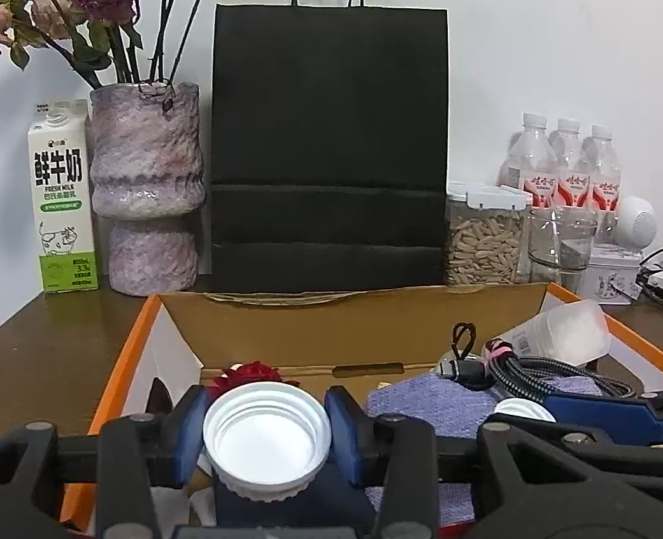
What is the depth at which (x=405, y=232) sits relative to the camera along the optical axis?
52.0cm

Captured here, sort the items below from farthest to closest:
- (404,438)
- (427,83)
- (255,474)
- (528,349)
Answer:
(427,83), (528,349), (255,474), (404,438)

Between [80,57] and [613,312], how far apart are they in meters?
0.69

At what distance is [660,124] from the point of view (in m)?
0.63

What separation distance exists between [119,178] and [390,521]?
1.572 feet

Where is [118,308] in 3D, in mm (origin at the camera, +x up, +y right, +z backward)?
(-42, -230, -478)

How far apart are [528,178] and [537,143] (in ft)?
0.18

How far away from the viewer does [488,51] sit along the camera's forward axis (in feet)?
1.90

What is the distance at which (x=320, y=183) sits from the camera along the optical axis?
50.3cm

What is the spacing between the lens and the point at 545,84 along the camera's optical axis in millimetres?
597

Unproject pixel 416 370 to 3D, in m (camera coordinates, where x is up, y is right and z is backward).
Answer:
(-0.082, 0.071, -0.381)

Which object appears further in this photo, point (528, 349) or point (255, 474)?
point (528, 349)

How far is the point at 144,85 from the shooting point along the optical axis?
439 millimetres

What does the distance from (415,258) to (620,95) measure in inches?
17.82

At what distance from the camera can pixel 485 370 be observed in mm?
253

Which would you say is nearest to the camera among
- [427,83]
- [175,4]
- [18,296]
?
[427,83]

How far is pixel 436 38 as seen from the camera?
45.8 cm

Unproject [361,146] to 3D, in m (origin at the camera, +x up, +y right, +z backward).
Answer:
(0.130, 0.033, -0.494)

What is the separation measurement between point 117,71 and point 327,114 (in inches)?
9.01

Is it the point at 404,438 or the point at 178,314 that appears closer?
the point at 404,438

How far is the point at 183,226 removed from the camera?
20.53 inches

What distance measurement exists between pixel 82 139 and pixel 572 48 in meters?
0.68

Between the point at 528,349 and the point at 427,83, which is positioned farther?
the point at 427,83
